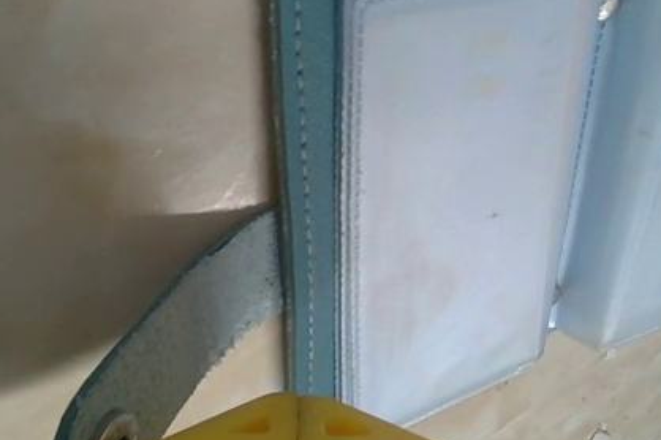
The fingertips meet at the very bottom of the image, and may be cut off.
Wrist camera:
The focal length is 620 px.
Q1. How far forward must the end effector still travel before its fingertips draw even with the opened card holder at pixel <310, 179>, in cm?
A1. 2.5 cm

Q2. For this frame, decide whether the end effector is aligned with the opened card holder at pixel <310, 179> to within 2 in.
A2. yes

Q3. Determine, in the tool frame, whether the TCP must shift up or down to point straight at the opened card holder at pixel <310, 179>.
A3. up

